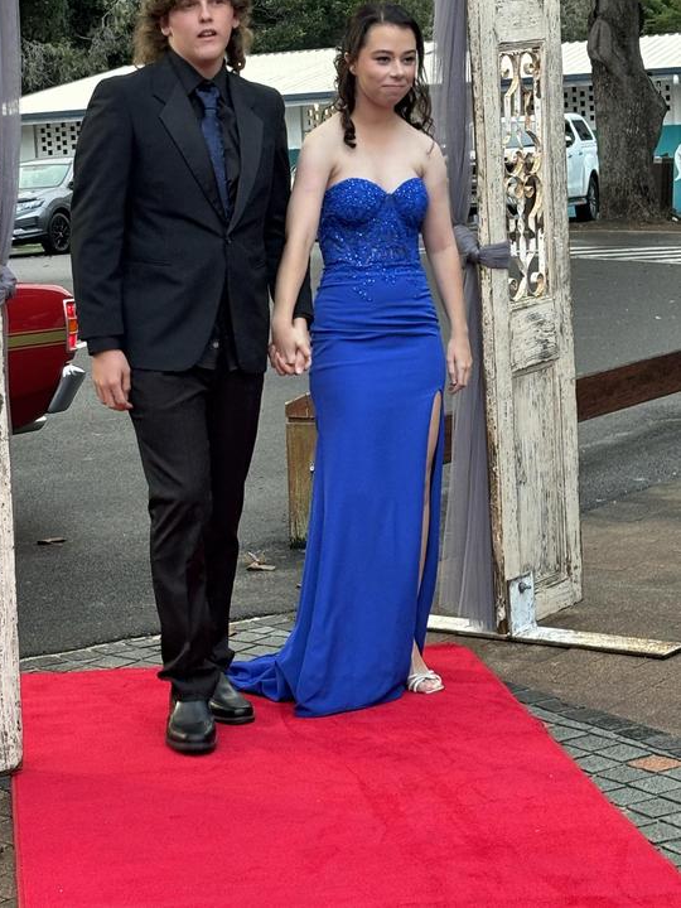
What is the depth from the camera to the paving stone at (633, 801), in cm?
463.7
